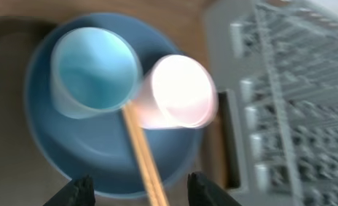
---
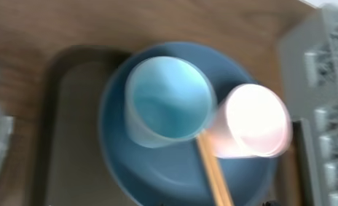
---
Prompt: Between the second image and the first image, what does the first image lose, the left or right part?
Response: left

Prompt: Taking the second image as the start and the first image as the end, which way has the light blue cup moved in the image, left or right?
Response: left

